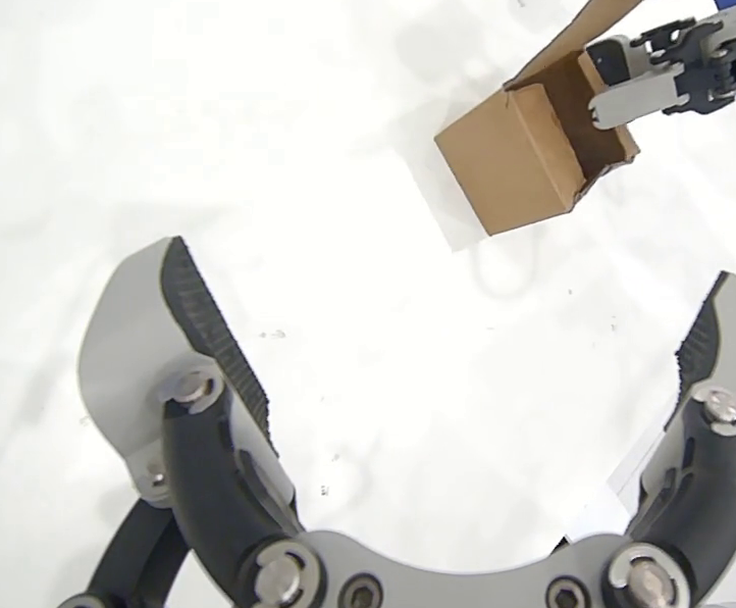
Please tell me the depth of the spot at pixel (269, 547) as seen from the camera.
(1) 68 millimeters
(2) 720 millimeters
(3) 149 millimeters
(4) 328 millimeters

1

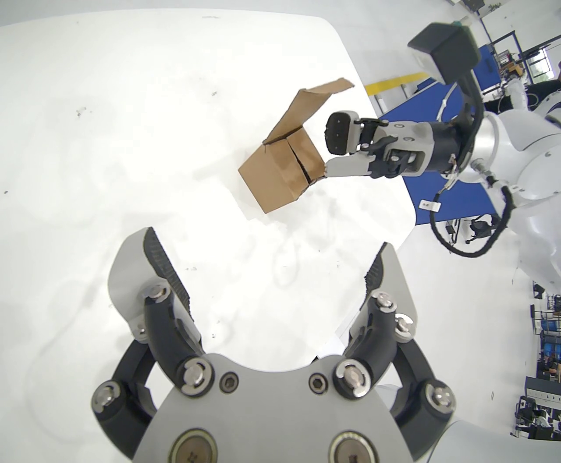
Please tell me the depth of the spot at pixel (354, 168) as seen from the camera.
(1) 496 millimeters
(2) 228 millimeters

2

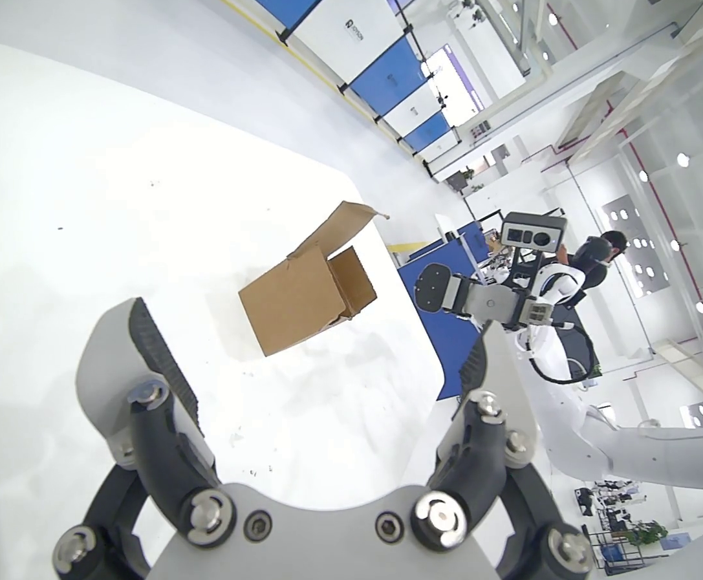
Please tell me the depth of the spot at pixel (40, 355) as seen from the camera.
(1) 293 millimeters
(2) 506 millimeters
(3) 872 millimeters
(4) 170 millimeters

4

